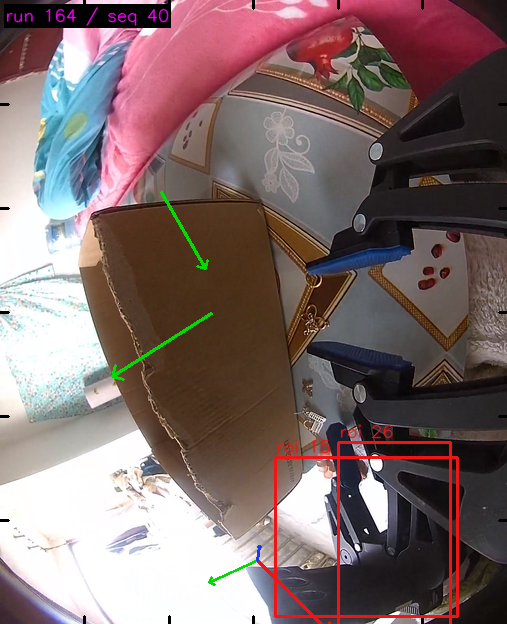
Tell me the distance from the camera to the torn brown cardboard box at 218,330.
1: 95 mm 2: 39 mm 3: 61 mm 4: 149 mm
4: 149 mm
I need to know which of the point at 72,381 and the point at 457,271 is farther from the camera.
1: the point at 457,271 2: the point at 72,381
2: the point at 72,381
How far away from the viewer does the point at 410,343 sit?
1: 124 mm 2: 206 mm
1: 124 mm
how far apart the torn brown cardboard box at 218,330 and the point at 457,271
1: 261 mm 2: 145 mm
2: 145 mm
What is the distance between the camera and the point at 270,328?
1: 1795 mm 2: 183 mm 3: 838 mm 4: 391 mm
2: 183 mm
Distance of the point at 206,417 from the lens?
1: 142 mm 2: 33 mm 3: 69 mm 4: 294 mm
1: 142 mm
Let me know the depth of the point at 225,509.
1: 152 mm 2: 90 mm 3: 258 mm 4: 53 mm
1: 152 mm
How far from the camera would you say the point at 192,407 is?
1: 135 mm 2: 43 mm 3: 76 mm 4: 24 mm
1: 135 mm
